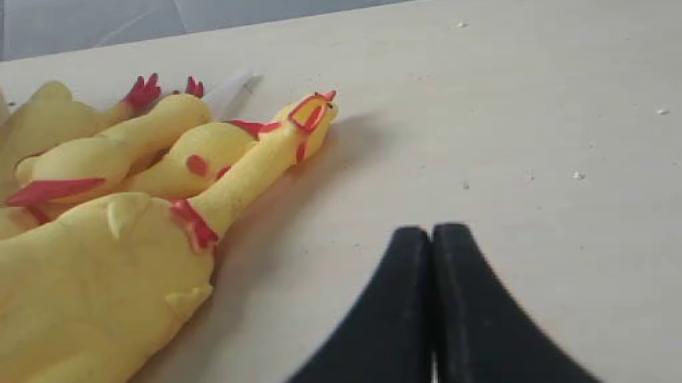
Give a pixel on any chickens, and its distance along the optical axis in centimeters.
(100,272), 30.9 centimetres
